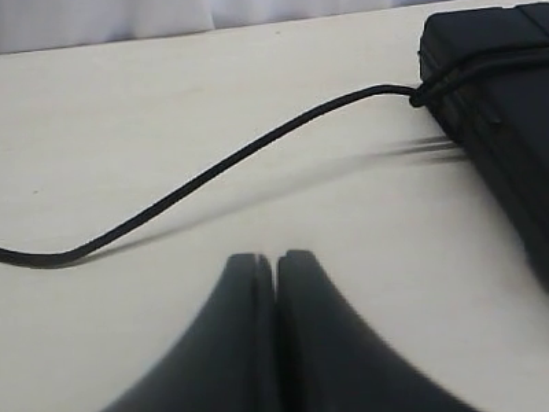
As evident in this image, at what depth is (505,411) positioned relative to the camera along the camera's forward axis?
1.047ft

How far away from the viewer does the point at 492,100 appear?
424 mm

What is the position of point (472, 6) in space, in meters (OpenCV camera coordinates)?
(0.208, -0.209, 0.698)

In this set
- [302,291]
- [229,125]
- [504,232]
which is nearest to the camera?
[302,291]

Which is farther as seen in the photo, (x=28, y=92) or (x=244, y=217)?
(x=28, y=92)

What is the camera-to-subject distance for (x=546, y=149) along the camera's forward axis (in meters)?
0.377

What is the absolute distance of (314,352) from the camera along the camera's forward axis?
0.082 metres

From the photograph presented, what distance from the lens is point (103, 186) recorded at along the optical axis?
473mm

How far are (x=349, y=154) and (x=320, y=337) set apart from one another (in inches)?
16.13

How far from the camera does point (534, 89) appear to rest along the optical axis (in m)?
0.427

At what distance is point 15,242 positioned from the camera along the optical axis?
429 millimetres

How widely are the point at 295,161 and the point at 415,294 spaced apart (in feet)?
0.488

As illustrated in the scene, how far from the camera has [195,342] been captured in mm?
87

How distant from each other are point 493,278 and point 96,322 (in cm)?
22.1

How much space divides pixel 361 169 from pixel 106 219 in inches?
6.98

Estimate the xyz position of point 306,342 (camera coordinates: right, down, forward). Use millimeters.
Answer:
(4, 17, 85)

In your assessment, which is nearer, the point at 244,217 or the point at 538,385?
the point at 538,385

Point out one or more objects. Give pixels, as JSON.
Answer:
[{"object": "cord", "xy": [203, 176]}]
